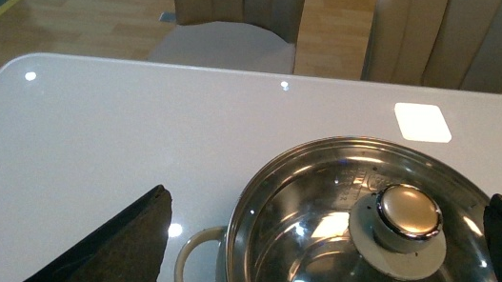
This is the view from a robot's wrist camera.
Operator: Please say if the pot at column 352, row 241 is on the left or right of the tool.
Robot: Right.
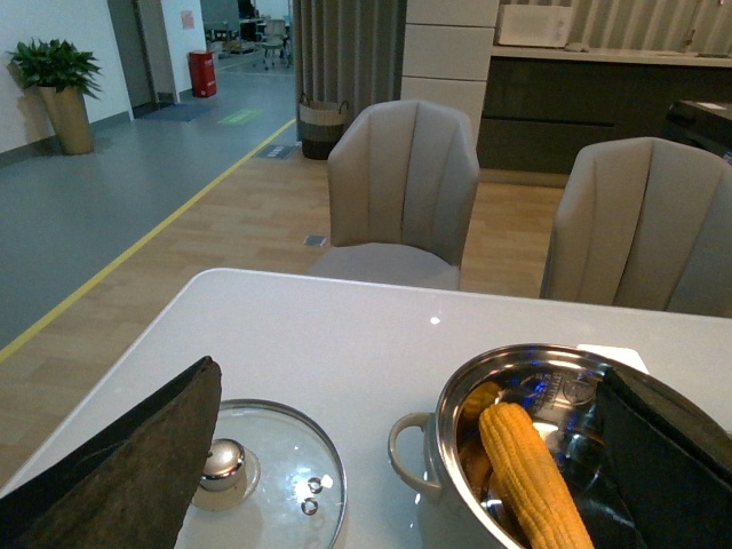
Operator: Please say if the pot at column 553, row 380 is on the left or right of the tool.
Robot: Right.
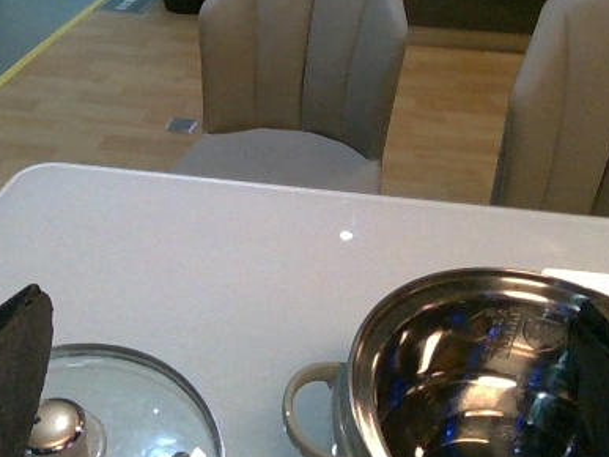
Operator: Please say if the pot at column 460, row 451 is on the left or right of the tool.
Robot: Right.
